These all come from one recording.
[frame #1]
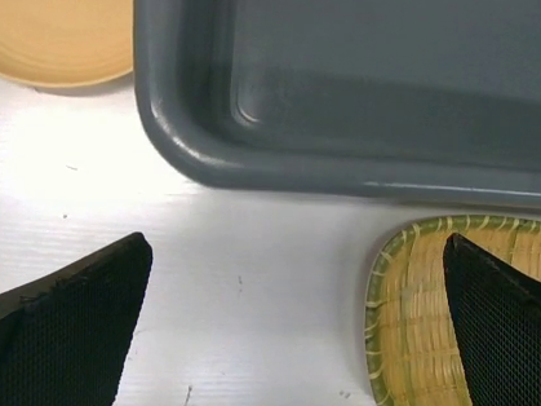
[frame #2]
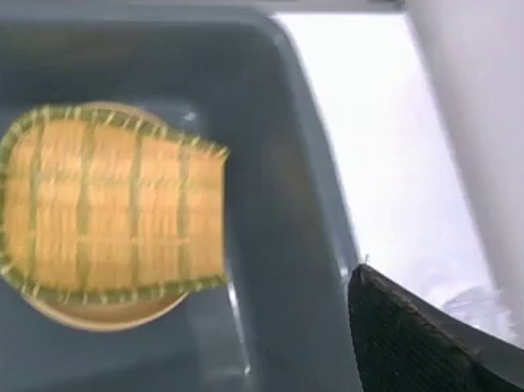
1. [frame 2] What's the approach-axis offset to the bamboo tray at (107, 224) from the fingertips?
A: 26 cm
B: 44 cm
A
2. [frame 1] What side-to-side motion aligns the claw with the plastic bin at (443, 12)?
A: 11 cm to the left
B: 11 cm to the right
B
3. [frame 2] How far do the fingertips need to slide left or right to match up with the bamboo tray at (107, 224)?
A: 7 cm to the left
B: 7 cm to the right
A
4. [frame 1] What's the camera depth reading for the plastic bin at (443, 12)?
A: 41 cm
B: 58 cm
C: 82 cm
A
